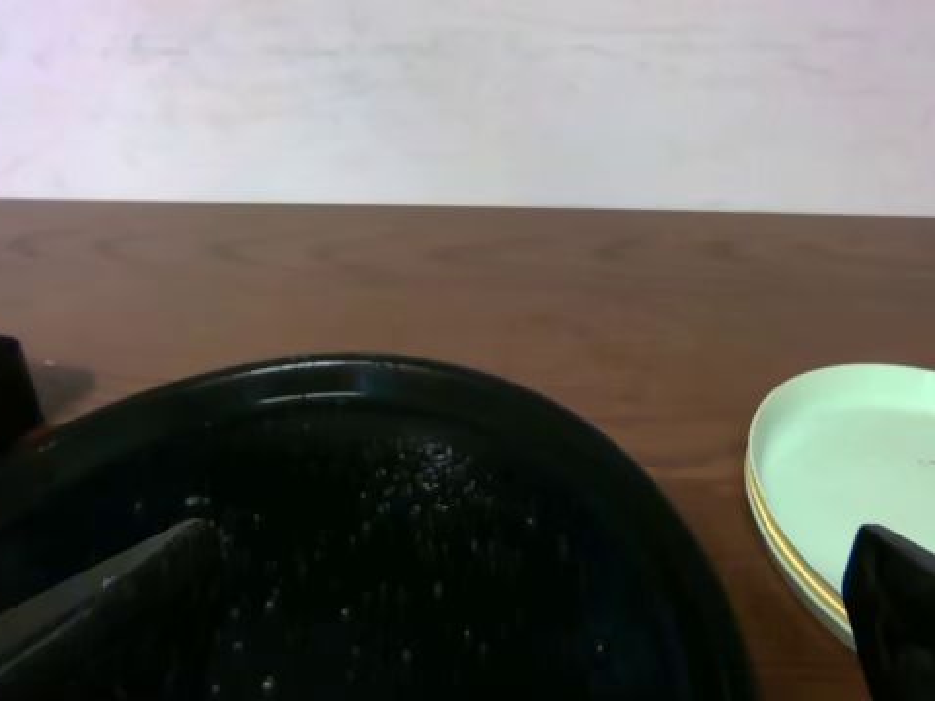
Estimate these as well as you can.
fingertip-to-plate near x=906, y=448 distance - 293 mm
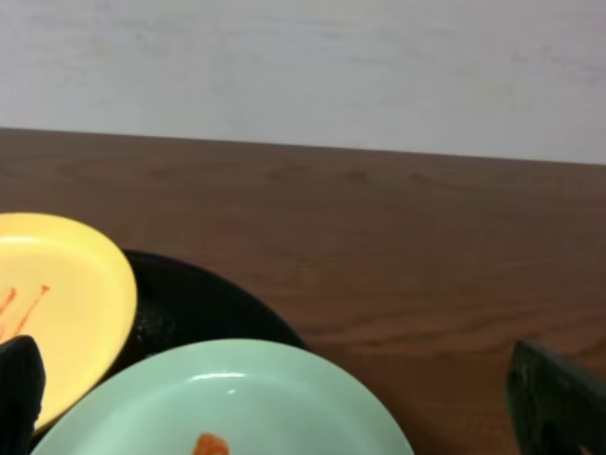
fingertip-to-yellow plate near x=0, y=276 distance - 302 mm
